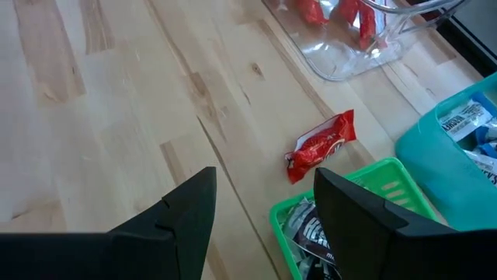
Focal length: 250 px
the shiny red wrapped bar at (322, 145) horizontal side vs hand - right
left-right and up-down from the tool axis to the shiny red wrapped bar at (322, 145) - right 5.8cm and down 3.3cm
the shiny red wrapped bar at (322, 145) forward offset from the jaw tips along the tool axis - 12.1cm
